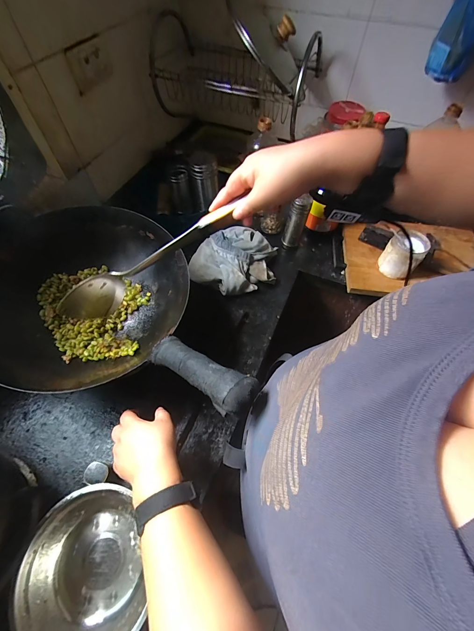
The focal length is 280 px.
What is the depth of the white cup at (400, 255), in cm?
70.3
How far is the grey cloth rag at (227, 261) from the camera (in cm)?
72.3
